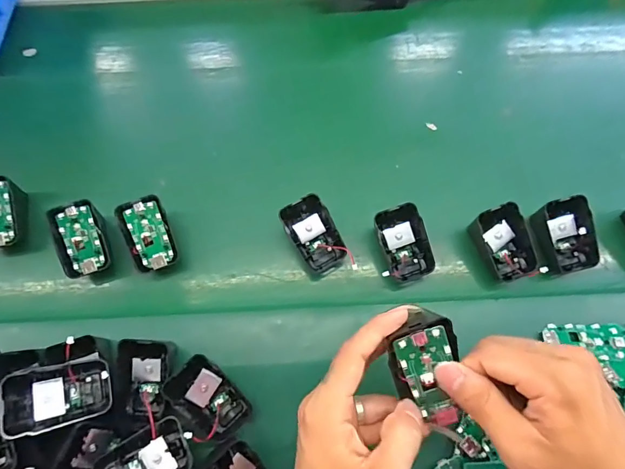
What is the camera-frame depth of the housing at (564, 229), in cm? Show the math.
Edge pixels: (556, 199), (573, 271)
True span across the view ≈ 7.2 cm
Span in the image = sqrt((573 - 556)^2 + (271 - 199)^2) = 74 px
Focal length ≈ 390 px
Depth = focal length * true span / span in the image = 390 * 7.2 / 74 = 37.9 cm
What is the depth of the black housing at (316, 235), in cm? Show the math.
Edge pixels: (296, 201), (332, 268)
True span across the view ≈ 7.2 cm
Span in the image = sqrt((332 - 296)^2 + (268 - 201)^2) = 76 px
Depth = focal length * true span / span in the image = 390 * 7.2 / 76 = 36.9 cm
